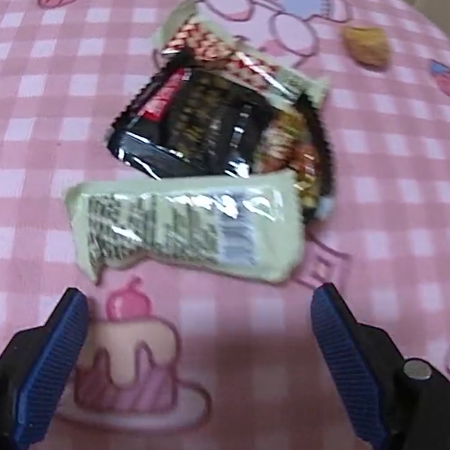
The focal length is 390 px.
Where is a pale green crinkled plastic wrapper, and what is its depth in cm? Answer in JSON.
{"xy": [188, 228], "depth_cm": 12.7}
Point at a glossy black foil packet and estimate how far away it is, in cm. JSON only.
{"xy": [194, 124], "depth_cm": 14.5}
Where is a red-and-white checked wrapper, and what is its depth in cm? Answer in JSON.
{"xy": [225, 55], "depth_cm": 16.1}
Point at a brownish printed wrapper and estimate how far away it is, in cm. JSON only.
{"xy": [298, 149], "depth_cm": 13.5}
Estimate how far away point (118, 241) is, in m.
0.124
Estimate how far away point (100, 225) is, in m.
0.126
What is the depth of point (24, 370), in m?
0.074
